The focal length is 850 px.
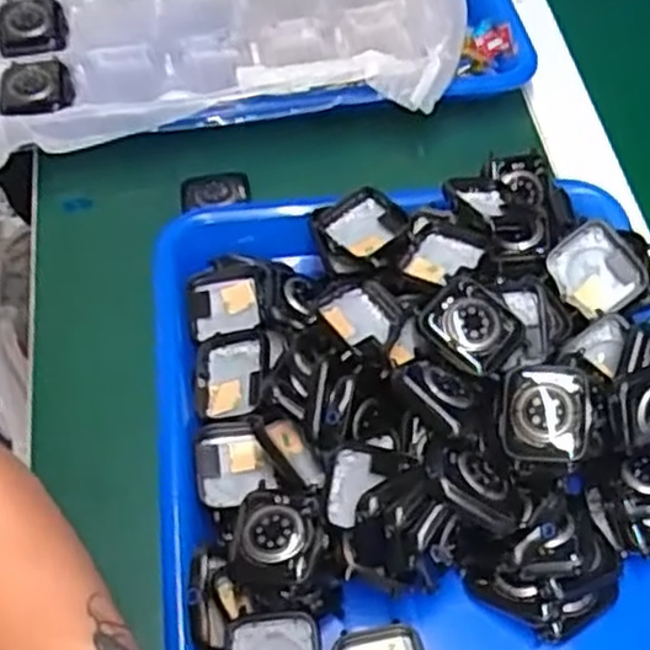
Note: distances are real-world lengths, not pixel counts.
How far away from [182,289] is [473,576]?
0.658 ft

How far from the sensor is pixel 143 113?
0.48 metres

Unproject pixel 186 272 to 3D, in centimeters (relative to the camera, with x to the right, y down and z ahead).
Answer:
(-6.9, -2.6, 43.9)

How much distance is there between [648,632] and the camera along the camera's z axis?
350mm

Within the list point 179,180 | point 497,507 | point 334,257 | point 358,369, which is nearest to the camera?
point 497,507

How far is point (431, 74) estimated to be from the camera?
484 mm

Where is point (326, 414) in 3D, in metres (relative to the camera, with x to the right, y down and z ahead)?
(0.001, 0.039, 0.366)

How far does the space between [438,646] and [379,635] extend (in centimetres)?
2.6

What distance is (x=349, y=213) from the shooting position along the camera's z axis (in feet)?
1.43

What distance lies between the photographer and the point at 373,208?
435 millimetres

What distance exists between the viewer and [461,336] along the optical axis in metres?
0.37

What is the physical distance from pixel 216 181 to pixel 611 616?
316 millimetres

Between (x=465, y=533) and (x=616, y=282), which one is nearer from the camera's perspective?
(x=465, y=533)

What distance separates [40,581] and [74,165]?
270 millimetres

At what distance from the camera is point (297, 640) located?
1.074ft

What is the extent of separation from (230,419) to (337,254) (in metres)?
0.10

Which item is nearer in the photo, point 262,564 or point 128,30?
point 262,564

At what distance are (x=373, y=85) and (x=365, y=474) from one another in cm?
23.7

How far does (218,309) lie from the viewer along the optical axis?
43.9 cm

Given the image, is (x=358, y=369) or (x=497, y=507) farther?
(x=358, y=369)

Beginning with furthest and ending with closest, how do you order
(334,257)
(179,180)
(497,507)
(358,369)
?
1. (179,180)
2. (334,257)
3. (358,369)
4. (497,507)

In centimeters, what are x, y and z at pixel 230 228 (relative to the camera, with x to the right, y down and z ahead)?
(-4.9, -5.0, 46.1)

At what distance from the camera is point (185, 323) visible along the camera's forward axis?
43.0cm
